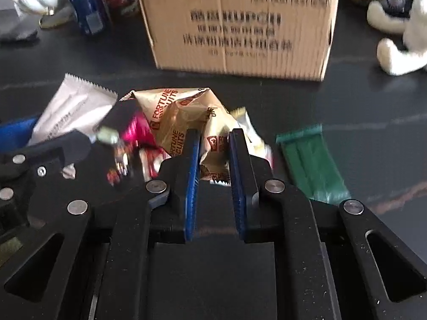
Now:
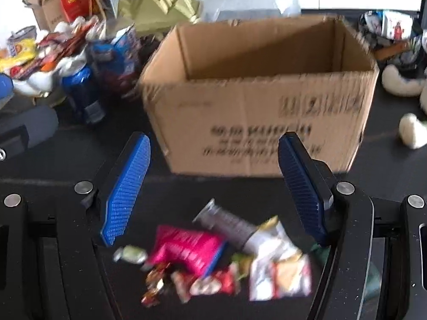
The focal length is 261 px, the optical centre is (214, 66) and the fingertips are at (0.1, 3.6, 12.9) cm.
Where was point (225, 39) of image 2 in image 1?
out of view
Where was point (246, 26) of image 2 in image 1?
out of view
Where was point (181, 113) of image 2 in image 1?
out of view
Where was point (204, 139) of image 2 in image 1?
[185, 25]
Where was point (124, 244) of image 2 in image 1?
[101, 125]
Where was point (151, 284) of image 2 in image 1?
[119, 161]
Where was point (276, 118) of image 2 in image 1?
[247, 3]
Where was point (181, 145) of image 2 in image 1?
[165, 33]
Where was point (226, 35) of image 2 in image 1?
out of view
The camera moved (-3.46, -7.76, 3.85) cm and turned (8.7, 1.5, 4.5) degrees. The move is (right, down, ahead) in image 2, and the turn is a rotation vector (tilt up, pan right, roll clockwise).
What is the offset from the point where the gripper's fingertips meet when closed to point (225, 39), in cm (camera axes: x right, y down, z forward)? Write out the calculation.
Same point in image 1: out of view, so can't triangulate
Estimated depth ~ 36.7 cm
Right of the camera = (x - centre x) * depth / focal length = (225 - 214) * 36.7 / 261 = 1.5 cm
Down from the camera = (y - centre y) * depth / focal length = (39 - 66) * 36.7 / 261 = -3.8 cm
Offset = (right, down, depth) - fingertips = (1.5, -3.8, 36.7) - (0.1, 3.6, 12.9) = (1.4, -7.4, 23.8) cm
Between the fingers? no
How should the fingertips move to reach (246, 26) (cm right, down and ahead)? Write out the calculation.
Same point in image 1: out of view, so can't triangulate
Estimated depth ~ 35.2 cm
Right of the camera = (x - centre x) * depth / focal length = (246 - 214) * 35.2 / 261 = 4.3 cm
Down from the camera = (y - centre y) * depth / focal length = (26 - 66) * 35.2 / 261 = -5.4 cm
Offset = (right, down, depth) - fingertips = (4.3, -5.4, 35.2) - (0.1, 3.6, 12.9) = (4.2, -9.0, 22.3) cm
Between the fingers? no
